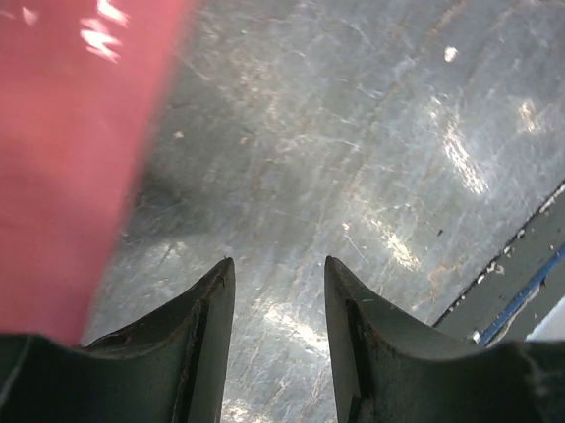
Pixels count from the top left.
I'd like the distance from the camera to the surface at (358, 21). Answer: 16.1 cm
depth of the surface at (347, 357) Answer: 9.7 cm
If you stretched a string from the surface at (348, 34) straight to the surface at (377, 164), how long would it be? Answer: 6.3 cm
